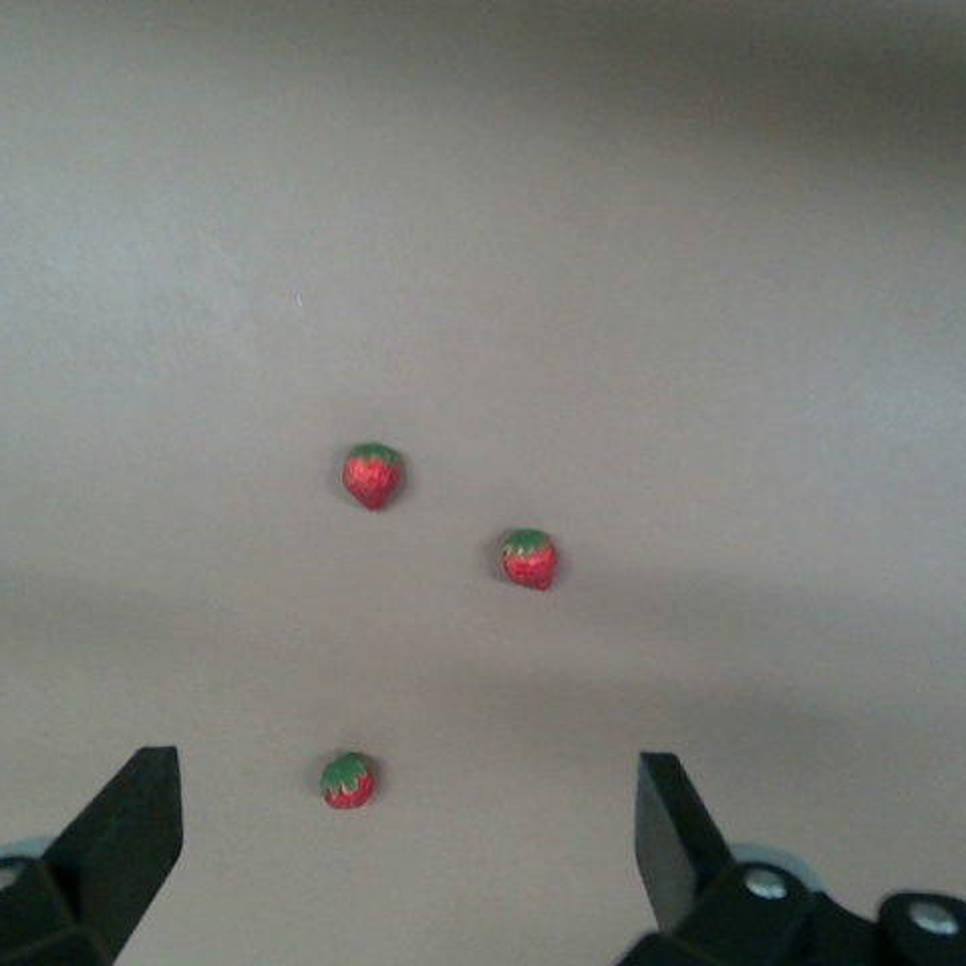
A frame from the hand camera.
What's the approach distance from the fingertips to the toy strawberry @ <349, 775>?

Still 279 millimetres.

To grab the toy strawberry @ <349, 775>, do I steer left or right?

Left!

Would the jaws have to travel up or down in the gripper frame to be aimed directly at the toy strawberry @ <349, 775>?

Go down.

